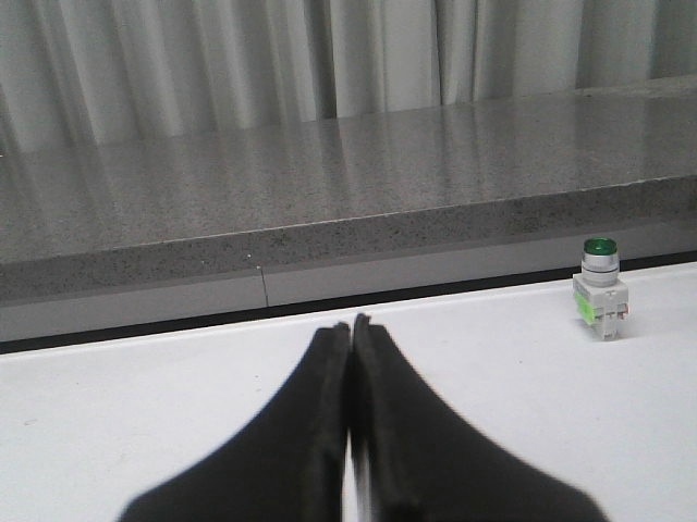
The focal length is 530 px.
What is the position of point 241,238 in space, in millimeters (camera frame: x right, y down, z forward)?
(-103, 2, 508)

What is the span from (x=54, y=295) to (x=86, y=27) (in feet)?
2.273

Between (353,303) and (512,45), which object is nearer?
(353,303)

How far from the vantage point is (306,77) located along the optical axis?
3.474ft

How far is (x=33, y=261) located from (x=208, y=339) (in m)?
0.175

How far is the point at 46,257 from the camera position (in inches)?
19.74

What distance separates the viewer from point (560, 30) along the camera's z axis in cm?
109.0

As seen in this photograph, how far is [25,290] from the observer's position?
1.675ft

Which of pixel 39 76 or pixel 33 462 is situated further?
pixel 39 76

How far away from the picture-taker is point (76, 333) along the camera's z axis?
53.4cm

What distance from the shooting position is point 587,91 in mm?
1024

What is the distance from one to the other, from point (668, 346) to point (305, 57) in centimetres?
82.7

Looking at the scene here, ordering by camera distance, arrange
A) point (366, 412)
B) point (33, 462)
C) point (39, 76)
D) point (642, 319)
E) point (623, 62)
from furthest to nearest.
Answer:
1. point (623, 62)
2. point (39, 76)
3. point (642, 319)
4. point (33, 462)
5. point (366, 412)

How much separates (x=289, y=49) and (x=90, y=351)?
2.390 feet

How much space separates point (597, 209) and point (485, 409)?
9.65 inches

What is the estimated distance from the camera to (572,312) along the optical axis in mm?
488

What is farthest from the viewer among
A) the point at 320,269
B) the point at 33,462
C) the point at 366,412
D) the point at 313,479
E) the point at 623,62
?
the point at 623,62

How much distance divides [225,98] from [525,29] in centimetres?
62.9

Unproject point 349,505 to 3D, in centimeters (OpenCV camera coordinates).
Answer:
(0.0, 12.7, 25.4)

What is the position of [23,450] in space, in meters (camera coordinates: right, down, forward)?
(-0.241, 0.158, 0.398)

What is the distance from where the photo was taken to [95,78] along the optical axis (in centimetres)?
103.6

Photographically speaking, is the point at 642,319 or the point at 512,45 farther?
the point at 512,45

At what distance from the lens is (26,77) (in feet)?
3.378
